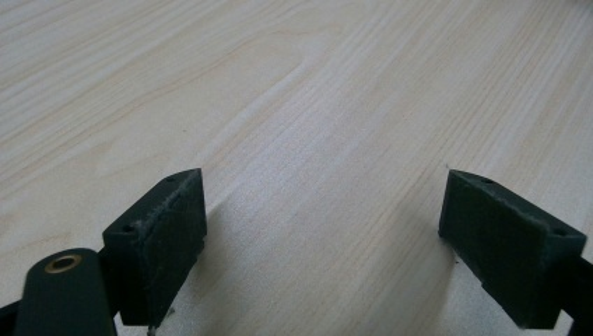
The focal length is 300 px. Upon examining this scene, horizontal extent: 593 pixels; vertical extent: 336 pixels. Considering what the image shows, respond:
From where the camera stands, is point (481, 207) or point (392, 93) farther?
point (392, 93)

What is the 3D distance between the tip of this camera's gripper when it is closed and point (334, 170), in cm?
0.7

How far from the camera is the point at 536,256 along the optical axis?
0.198ft

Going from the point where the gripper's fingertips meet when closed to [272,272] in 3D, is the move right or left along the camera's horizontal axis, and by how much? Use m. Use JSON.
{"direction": "left", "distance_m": 0.018}

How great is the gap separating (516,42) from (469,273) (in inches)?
4.77

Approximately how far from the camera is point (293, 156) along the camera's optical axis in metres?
0.116

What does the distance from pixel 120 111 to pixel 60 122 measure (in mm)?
24

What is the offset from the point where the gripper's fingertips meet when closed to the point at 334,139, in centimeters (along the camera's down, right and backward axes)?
(-1.8, 0.5, -0.7)

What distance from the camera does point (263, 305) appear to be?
0.091 metres

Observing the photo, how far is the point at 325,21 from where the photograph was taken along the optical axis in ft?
0.505

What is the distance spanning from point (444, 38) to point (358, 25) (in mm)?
42

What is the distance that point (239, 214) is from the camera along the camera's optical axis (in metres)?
0.105

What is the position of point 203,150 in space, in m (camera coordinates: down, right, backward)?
(-0.007, -0.035, -0.117)

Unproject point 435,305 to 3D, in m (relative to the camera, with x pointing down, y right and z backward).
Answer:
(0.042, 0.043, -0.091)

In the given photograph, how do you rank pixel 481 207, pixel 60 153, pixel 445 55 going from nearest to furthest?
1. pixel 481 207
2. pixel 60 153
3. pixel 445 55

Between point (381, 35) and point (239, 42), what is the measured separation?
0.070 meters

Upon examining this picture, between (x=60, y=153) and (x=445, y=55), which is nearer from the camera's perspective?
(x=60, y=153)

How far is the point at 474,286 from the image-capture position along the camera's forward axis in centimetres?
9.4

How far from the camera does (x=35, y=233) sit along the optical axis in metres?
0.101

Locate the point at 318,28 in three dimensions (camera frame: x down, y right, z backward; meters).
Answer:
(-0.070, 0.012, -0.151)

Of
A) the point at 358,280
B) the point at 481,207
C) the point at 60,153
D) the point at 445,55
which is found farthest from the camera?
the point at 445,55

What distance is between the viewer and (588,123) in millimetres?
124

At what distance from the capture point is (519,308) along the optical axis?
0.065m

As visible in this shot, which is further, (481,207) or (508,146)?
(508,146)

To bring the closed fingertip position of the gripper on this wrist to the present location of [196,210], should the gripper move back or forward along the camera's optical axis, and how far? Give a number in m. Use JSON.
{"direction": "back", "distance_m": 0.030}

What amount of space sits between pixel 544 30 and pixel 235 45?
156mm
